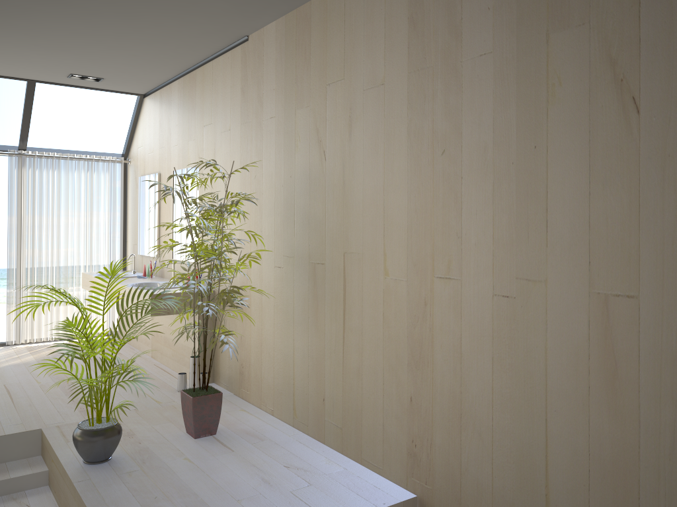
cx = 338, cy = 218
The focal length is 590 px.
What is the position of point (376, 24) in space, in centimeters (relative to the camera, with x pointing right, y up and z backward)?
(21, 105, -318)

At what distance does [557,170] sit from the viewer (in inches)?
89.0

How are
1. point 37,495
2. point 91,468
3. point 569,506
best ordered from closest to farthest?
point 569,506
point 91,468
point 37,495

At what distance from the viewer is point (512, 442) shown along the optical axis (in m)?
2.42

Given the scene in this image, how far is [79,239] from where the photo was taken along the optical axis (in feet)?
21.6

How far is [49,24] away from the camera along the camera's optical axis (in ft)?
13.7

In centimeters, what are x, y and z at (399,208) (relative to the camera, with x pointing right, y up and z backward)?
(31, 5, -300)

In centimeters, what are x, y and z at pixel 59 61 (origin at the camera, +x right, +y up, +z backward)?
(-246, 139, -515)

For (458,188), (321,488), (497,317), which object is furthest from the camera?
(321,488)

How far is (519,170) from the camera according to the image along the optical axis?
241 centimetres

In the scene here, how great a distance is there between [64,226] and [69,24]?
2974mm

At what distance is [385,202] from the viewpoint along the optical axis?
3096 millimetres

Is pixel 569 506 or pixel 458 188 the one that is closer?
pixel 569 506

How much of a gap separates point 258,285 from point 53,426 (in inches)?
63.3

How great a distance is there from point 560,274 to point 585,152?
469 millimetres

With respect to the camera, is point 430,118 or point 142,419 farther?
point 142,419

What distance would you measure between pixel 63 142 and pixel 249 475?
1483 cm

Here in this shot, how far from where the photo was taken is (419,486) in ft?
9.40

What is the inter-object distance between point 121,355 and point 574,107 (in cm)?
511

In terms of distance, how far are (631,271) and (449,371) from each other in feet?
3.29

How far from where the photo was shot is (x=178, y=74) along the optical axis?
5.58 meters

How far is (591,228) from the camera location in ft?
7.03

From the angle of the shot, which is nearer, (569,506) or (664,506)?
(664,506)
